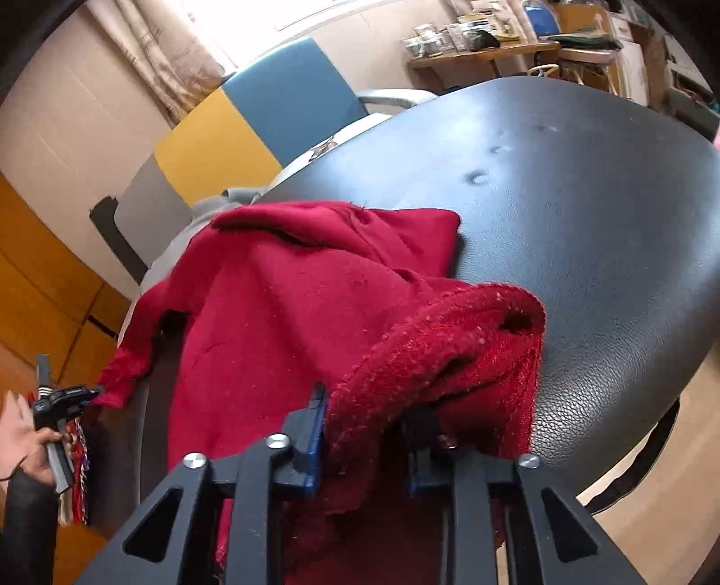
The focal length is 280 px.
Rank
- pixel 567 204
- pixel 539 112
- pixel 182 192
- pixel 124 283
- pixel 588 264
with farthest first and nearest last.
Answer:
pixel 124 283 → pixel 182 192 → pixel 539 112 → pixel 567 204 → pixel 588 264

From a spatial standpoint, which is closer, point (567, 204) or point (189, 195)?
point (567, 204)

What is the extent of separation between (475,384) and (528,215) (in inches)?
5.31

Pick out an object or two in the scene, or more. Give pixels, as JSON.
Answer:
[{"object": "black padded table", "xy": [585, 189]}, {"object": "red knit sweater", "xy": [288, 315]}]

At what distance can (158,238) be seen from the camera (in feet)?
3.057

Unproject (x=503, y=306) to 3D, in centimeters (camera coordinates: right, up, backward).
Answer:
(5.0, 0.3, -8.7)

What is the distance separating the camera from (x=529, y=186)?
16.9cm

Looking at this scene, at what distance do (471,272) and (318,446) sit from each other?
12.9 cm

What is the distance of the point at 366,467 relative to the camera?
8.9 centimetres

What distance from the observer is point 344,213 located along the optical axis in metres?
0.184

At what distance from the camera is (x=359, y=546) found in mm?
96

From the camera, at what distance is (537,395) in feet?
0.331

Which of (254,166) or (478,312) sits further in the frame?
(254,166)

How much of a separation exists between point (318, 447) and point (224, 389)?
0.113 meters

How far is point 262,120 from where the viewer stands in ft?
2.504

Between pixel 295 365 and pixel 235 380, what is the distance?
5.2 cm

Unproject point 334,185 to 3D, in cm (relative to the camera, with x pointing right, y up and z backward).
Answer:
(-3.2, 16.5, -32.5)

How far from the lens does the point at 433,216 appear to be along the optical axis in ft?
0.577
